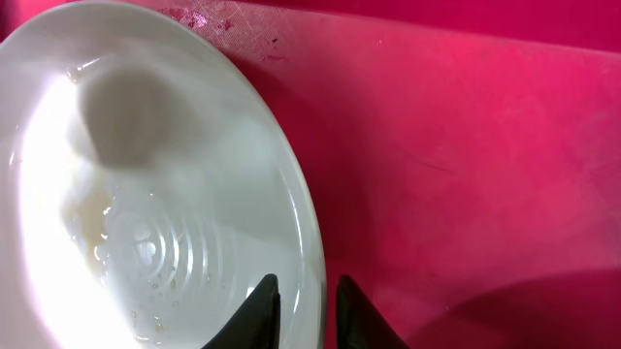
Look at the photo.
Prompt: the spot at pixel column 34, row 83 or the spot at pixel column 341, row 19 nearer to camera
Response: The spot at pixel column 341, row 19.

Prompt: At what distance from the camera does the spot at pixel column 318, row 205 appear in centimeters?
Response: 10.9 centimetres.

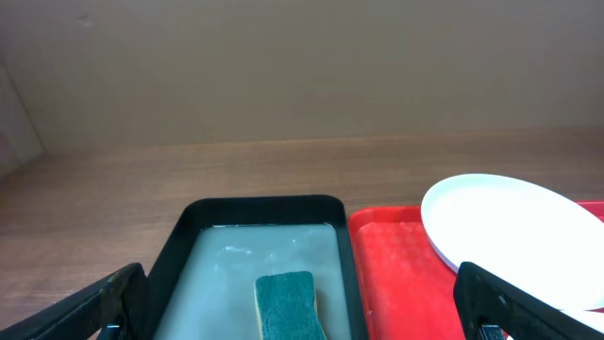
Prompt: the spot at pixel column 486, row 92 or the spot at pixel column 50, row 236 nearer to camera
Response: The spot at pixel column 50, row 236.

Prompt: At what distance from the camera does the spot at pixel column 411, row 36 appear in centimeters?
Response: 54.0 centimetres.

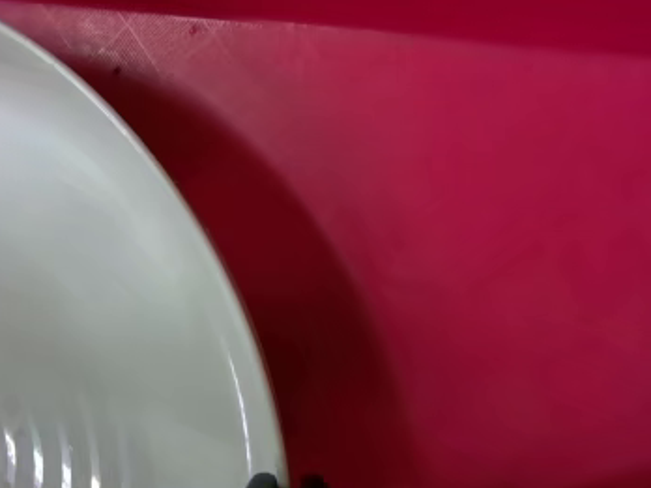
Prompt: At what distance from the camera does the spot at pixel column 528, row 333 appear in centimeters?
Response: 10.0 centimetres.

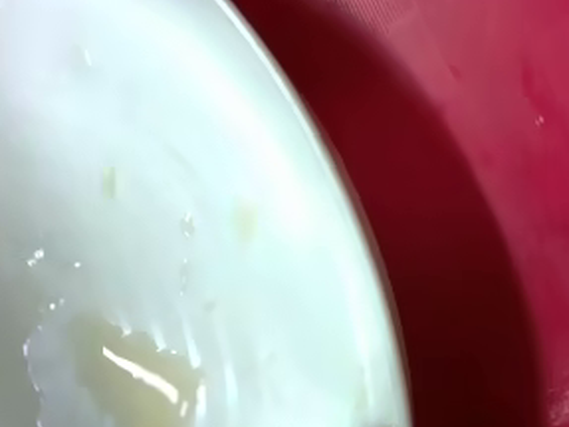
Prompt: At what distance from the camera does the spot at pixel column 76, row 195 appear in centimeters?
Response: 13.0 centimetres.

